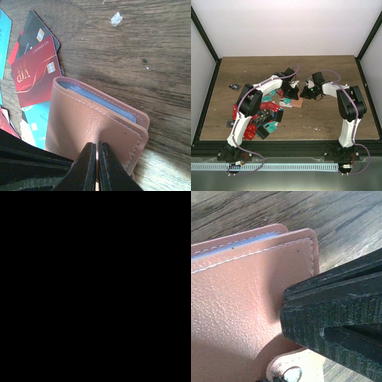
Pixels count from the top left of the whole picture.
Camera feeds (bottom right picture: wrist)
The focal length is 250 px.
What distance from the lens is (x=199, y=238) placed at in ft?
0.277

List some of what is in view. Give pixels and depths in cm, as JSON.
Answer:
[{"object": "card holder", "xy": [193, 327], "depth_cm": 6.8}]

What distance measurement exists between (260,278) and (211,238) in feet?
0.079

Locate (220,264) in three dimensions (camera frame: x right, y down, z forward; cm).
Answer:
(-1.9, -0.6, 7.1)

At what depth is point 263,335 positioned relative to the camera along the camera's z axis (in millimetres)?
85

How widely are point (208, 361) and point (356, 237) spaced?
99 millimetres

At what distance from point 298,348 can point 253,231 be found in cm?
4.8

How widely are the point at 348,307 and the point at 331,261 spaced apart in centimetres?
6.2

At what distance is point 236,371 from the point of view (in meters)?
0.081

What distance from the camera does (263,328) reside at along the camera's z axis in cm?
8.4

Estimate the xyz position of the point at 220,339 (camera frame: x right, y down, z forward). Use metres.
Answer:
(-0.021, 0.017, 0.075)

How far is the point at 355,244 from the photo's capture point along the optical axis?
0.135m

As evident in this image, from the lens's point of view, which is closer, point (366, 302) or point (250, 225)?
point (366, 302)

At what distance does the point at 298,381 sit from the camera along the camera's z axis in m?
0.095

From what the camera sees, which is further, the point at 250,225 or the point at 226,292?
the point at 250,225

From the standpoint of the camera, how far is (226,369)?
78 millimetres

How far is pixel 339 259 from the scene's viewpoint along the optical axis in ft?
0.427
